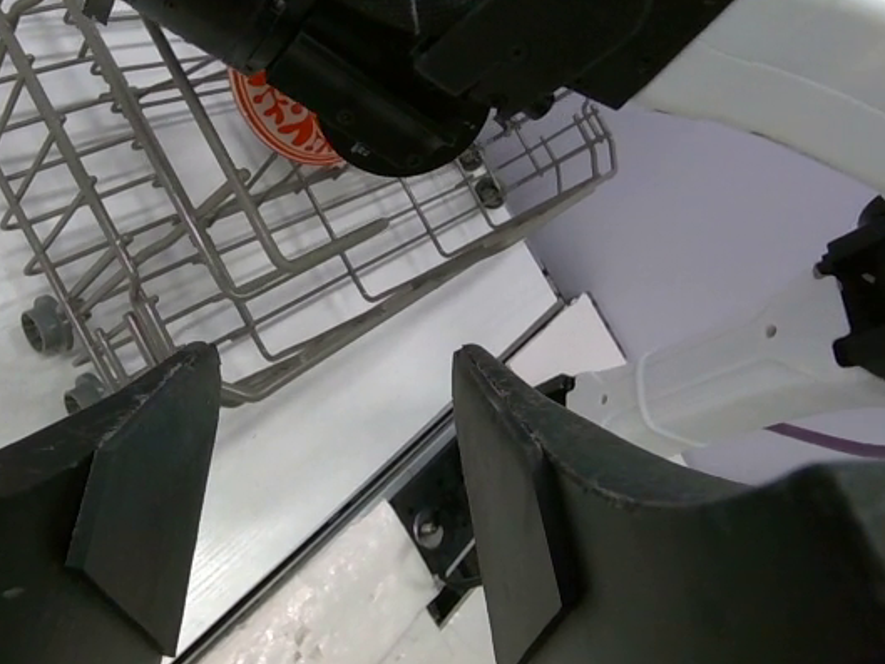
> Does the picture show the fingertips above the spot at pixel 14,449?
Yes
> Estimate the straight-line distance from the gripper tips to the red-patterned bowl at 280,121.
Approx. 29.9 cm
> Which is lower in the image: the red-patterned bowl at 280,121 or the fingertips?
The fingertips
